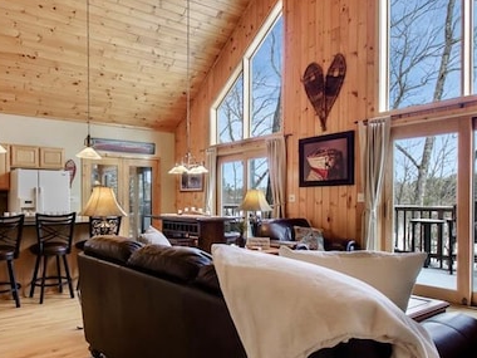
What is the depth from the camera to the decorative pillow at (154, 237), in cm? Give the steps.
Edges: (138, 239), (170, 242)
Actual size parallel to the image plane ~ 26.6 cm
Apparent size = sqrt((170 - 138)**2 + (242 - 239)**2) = 32 px
Focal length ~ 400 px
Distance from the camera = focal length * actual size / apparent size = 400 * 26.6 / 32 = 332.5 cm
